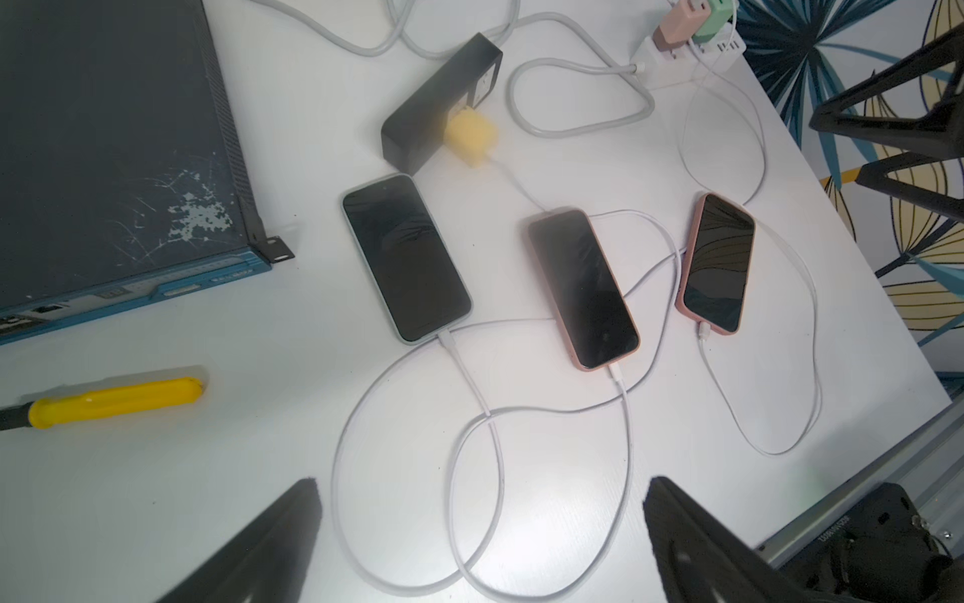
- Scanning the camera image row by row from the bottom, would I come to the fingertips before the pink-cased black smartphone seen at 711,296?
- Yes.
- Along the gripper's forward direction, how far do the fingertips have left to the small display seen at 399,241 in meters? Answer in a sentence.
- Moving straight along its axis, the tool tip reaches the level of the small display seen at 399,241 after 0.239 metres.
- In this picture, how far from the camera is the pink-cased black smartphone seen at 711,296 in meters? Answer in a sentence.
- The pink-cased black smartphone seen at 711,296 has a depth from the camera of 0.367 metres.
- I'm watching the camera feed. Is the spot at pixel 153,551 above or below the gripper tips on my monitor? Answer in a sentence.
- In the image, the spot at pixel 153,551 is below the gripper tips.
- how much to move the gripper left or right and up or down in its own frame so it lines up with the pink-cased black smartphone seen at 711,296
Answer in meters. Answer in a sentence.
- The alignment correction needed for the pink-cased black smartphone seen at 711,296 in the end effector's frame is 0.251 metres to the right and 0.074 metres down.
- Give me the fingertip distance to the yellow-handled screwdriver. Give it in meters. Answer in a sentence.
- From the end effector fingertips to the yellow-handled screwdriver it is 0.303 metres.
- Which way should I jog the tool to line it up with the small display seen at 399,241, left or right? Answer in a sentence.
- To center on the small display seen at 399,241, the arm must translate left.
